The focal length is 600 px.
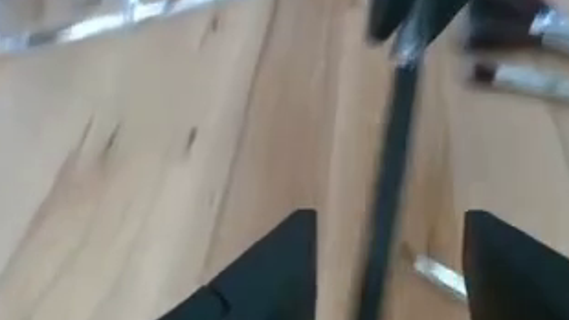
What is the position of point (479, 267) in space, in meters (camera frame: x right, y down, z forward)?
(0.031, 0.017, 0.093)

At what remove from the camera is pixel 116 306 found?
0.170 metres

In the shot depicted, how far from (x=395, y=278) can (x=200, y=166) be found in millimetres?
77

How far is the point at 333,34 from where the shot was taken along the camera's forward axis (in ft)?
0.895

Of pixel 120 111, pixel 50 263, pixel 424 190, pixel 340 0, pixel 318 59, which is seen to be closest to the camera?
pixel 50 263

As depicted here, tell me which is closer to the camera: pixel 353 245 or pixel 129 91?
pixel 353 245

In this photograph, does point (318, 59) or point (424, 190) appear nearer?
point (424, 190)

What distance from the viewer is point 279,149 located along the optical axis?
217mm

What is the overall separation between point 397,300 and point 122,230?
3.39 inches

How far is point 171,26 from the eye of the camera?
271 millimetres

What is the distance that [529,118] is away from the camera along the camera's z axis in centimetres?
23.5

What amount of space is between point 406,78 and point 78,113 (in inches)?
5.16

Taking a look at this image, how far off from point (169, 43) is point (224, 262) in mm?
118

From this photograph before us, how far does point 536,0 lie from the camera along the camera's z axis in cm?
28.3

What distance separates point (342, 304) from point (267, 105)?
9.1 centimetres

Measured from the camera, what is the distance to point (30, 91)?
0.234 m

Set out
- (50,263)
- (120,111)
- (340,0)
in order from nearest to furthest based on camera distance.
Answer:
(50,263) < (120,111) < (340,0)

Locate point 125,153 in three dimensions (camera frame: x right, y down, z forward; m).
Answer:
(-0.054, -0.002, 0.212)

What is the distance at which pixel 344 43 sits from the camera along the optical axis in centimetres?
26.8

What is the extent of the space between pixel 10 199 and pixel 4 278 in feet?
0.099

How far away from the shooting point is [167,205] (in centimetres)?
19.6

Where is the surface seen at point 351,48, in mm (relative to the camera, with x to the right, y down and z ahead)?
(30, -50, 265)

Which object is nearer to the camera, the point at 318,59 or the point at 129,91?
the point at 129,91
